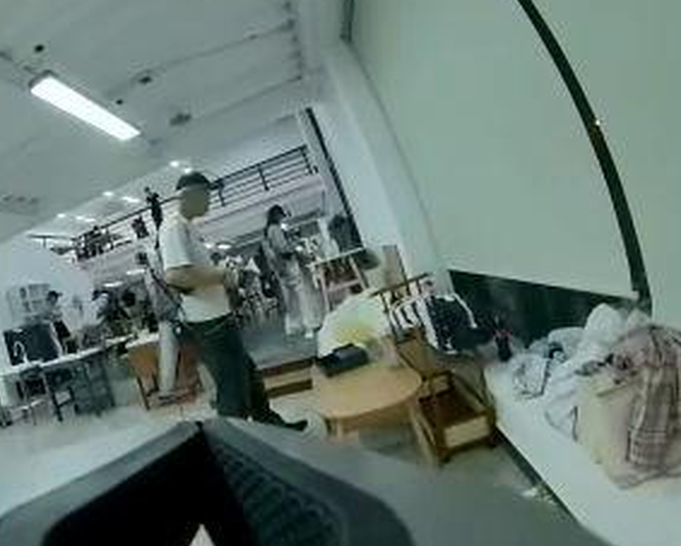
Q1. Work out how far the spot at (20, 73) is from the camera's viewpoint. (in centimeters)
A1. About 151.2 centimeters

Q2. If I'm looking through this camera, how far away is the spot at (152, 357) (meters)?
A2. About 3.596 meters

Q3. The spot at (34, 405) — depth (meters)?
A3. About 3.665 meters

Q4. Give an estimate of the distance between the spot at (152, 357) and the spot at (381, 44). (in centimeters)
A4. About 364.0 centimeters

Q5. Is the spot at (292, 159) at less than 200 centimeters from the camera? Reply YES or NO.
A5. NO

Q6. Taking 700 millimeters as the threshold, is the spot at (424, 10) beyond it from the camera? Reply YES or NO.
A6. YES

